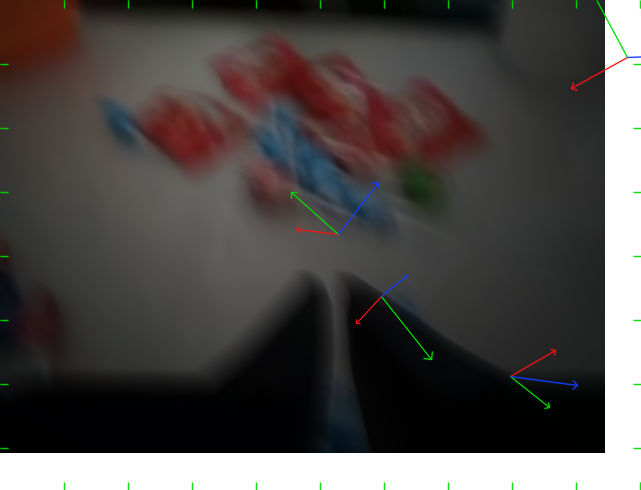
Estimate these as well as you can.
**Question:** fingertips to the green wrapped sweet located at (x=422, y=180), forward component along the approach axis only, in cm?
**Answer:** 16.3

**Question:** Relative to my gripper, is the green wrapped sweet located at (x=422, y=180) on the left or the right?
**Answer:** right

